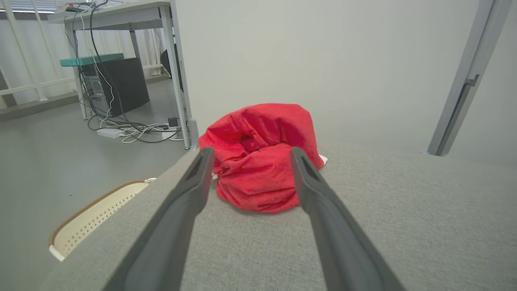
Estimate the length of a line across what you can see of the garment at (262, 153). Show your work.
Actual span ≈ 15.1 cm
Edge pixels: (247, 106), (282, 211)
Span in pixels = √((282 − 247)² + (211 − 106)²) = 111 px
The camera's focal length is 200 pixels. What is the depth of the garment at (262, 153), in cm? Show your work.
Depth = focal length × actual span / span in pixels = 200 × 15.1 / 111 = 27.2 cm
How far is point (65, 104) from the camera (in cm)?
197.8
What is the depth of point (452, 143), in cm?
61.2
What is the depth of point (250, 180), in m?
0.248
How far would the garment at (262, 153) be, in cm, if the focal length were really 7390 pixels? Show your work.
Depth = focal length × actual span / span in pixels = 7390 × 15.1 / 111 = 1005.3 cm
